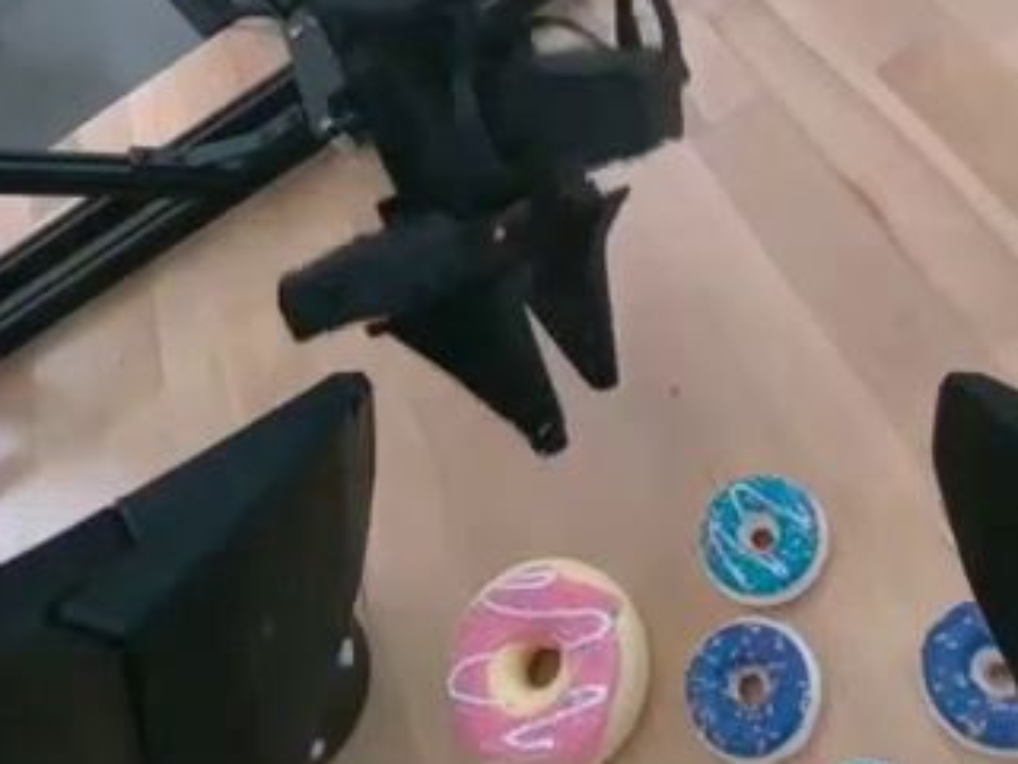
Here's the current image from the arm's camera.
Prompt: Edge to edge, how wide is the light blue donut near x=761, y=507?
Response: 5.0 centimeters, roughly.

